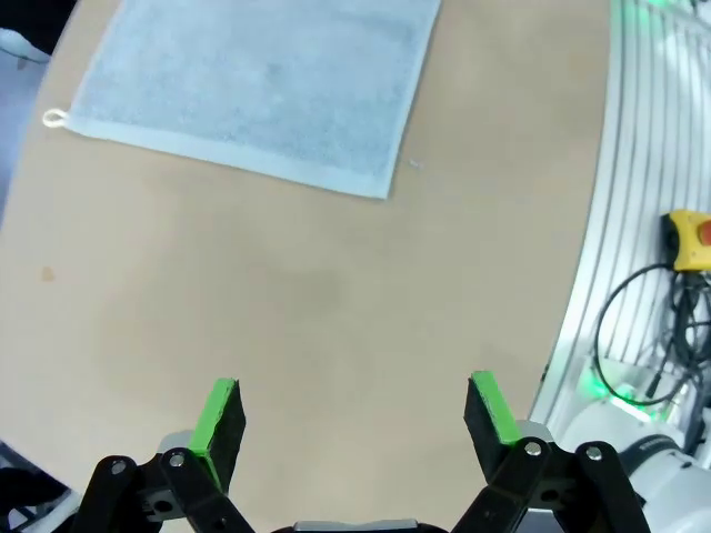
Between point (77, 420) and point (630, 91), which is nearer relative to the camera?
point (77, 420)

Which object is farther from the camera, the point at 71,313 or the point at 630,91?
the point at 630,91

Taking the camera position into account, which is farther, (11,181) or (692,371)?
(692,371)

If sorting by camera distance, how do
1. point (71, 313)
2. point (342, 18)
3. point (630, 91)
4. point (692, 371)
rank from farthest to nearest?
point (630, 91) > point (692, 371) > point (71, 313) > point (342, 18)

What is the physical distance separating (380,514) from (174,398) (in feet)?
0.744

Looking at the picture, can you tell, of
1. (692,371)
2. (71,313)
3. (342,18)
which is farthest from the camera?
(692,371)

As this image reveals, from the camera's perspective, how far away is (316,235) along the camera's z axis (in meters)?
0.329

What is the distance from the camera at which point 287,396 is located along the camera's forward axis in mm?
338

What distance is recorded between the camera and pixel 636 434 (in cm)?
36.2

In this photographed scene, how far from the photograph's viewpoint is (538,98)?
1.042ft

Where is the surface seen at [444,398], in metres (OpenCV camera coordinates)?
(0.079, 0.108, 0.334)

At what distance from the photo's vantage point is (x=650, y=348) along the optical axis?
1.522ft

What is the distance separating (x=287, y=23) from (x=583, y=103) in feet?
0.946

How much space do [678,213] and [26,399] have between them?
0.864 meters

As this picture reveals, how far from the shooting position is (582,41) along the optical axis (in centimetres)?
31.1

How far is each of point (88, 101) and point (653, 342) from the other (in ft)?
2.542

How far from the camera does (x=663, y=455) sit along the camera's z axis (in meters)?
0.310

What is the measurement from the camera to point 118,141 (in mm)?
328

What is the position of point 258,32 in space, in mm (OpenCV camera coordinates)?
(-89, -223, 319)

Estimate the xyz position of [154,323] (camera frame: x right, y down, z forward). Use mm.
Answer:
(-183, 46, 337)

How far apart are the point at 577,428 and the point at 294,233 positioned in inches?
16.98

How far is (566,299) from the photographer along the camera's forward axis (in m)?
0.327

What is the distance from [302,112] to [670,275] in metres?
0.540
